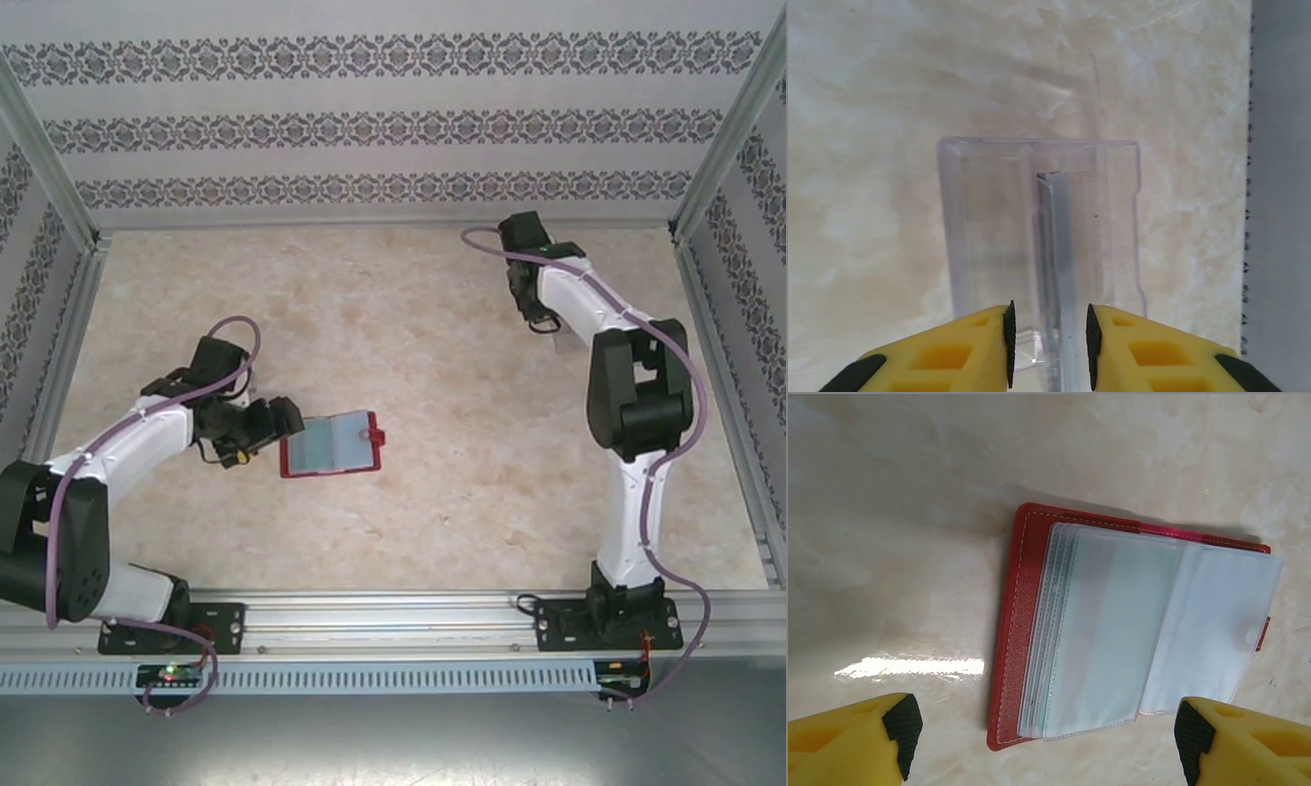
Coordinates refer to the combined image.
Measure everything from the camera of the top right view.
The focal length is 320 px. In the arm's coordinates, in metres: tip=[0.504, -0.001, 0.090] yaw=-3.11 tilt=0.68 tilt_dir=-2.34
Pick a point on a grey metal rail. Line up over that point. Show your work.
Grey metal rail: pixel (1278, 197)
Where the gripper would land: (970, 269)
Offset right in the picture ≈ 0.321 m
Offset up in the picture ≈ 0.039 m
Picture right, in the arm's axes = (cos(yaw), sin(yaw)) = (cos(-3.11), sin(-3.11)) = (-1.000, -0.032)
Picture up, in the arm's axes = (-sin(yaw), cos(yaw)) = (0.032, -1.000)
Move = offset right × picture right + offset up × picture up = 0.321 × (-1.000, -0.032) + 0.039 × (0.032, -1.000) = (-0.320, -0.049) m
New position = tip + move = (0.504, -0.001) + (-0.320, -0.049) = (0.184, -0.050) m
Length of the move = √((-0.320)² + (-0.049)²) = 0.324 m
Lined up already (within 0.02 m)? 0.324 ≥ 0.02, so no
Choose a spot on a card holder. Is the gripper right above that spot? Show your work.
Card holder: pixel (1042, 222)
Where the gripper would land: (970, 269)
Offset right in the picture ≈ 0.043 m
Offset up in the picture ≈ 0.024 m
Picture right, in the arm's axes = (cos(yaw), sin(yaw)) = (cos(-3.11), sin(-3.11)) = (-1.000, -0.032)
Picture up, in the arm's axes = (-sin(yaw), cos(yaw)) = (0.032, -1.000)
Move = offset right × picture right + offset up × picture up = 0.043 × (-1.000, -0.032) + 0.024 × (0.032, -1.000) = (-0.042, -0.025) m
New position = tip + move = (0.504, -0.001) + (-0.042, -0.025) = (0.462, -0.026) m
Length of the move = √((-0.042)² + (-0.025)²) = 0.049 m
Lined up (within 0.02 m)? 0.049 ≥ 0.02, so no
